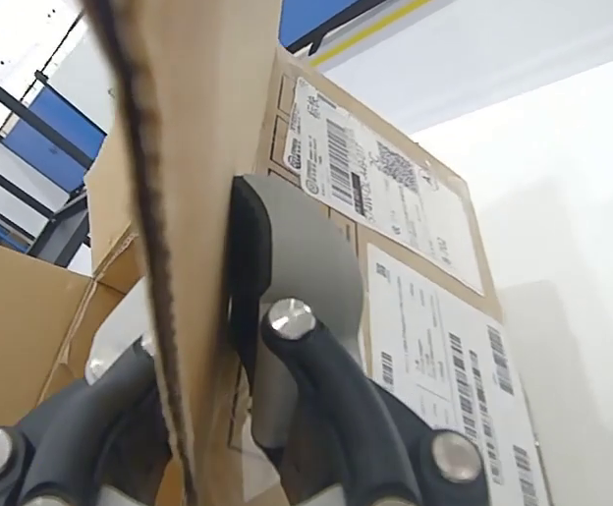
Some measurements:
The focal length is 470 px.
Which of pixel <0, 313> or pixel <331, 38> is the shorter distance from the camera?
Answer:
pixel <0, 313>
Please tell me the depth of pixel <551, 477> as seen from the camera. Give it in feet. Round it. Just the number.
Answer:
1
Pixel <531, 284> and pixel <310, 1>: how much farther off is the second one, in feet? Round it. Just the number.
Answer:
7
